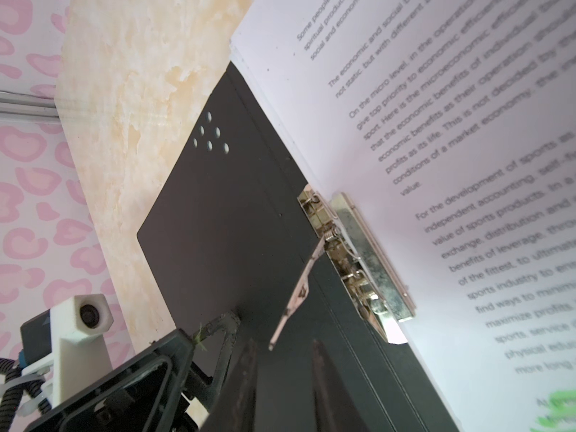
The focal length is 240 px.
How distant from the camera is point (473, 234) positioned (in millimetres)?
105

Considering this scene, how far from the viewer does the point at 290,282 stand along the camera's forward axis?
17.4 cm

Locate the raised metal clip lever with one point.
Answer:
(295, 295)

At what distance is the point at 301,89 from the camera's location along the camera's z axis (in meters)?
0.14

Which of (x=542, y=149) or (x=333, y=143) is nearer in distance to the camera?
(x=542, y=149)

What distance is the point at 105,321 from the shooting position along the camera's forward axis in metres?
0.20

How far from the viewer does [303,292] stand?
166 mm

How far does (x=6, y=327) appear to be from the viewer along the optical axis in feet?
1.29

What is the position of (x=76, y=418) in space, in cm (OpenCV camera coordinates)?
(-10.6, 9.5, 11.8)

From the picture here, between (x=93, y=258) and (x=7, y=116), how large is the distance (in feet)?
0.99

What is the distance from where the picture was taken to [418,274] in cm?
12.0

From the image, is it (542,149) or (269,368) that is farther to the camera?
(269,368)

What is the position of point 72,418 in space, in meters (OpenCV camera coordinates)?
(-0.106, 0.093, 0.116)

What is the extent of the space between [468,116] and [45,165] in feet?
2.28

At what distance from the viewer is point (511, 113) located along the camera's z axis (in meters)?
0.09

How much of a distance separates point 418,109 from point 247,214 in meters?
0.13

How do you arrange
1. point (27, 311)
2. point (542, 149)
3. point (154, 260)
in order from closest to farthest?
point (542, 149), point (154, 260), point (27, 311)

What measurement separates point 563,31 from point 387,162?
65mm
